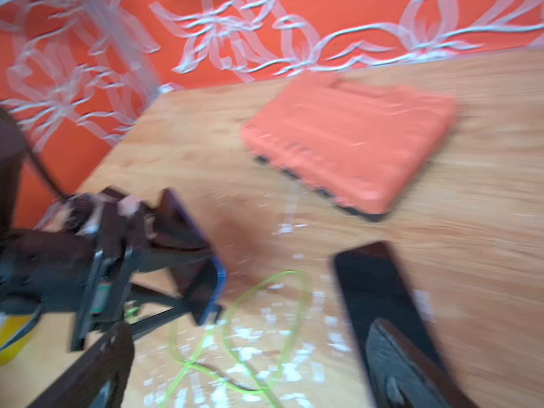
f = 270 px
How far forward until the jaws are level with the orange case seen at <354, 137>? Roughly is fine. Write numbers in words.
twenty-nine centimetres
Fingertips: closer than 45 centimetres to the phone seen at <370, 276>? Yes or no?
yes
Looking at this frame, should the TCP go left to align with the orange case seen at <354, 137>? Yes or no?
no
